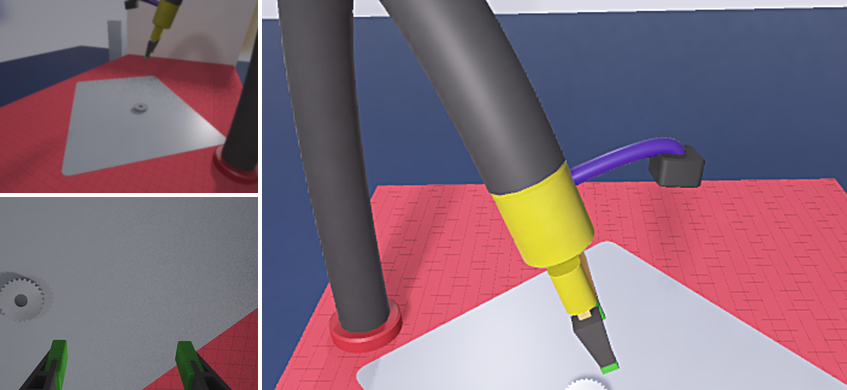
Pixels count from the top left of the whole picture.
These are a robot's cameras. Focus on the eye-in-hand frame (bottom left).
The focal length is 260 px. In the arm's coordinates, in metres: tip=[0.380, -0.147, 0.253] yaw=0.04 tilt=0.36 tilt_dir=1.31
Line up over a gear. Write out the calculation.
Gear: at (12, 304)
Where the gripper would land: (98, 295)
Offset right in the image ≈ -0.097 m
Offset up in the image ≈ -0.007 m
Image right, in the arm's axes = (cos(yaw), sin(yaw)) = (cos(0.04), sin(0.04)) = (0.999, 0.040)
Image up, in the arm's axes = (-sin(yaw), cos(yaw)) = (-0.040, 0.999)
Move = offset right · image right + offset up · image up = -0.097 · (0.999, 0.040) + (-0.007) · (-0.040, 0.999) = (-0.097, -0.011) m
Target = tip + move = (0.380, -0.147) + (-0.097, -0.011) = (0.283, -0.158) m
Length of the move = √((-0.097)² + (-0.011)²) = 0.098 m
Lined up already (within 0.02 m)? 0.098 ≥ 0.02, so no
